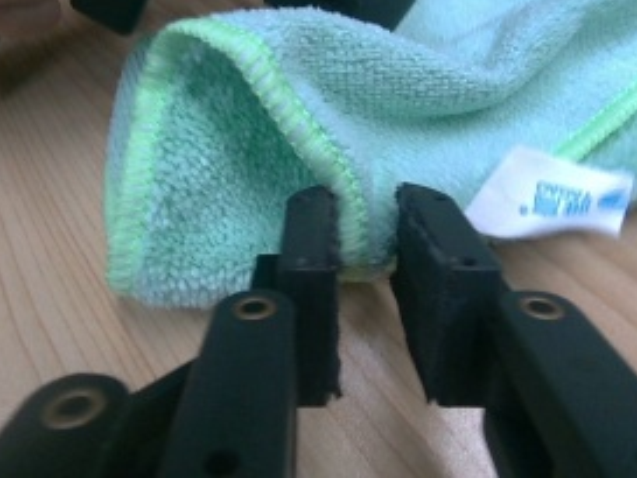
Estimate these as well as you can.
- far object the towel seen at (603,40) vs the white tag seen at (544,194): towel
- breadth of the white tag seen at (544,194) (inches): 0.6
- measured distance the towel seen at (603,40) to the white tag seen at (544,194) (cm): 7.7
